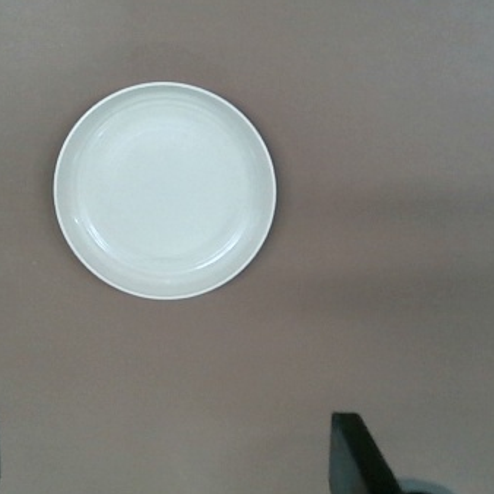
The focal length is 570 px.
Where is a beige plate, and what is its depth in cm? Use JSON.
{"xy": [167, 192], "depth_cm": 52.5}
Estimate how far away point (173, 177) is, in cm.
52.1
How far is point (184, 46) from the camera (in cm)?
49.8
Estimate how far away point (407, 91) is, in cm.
51.1
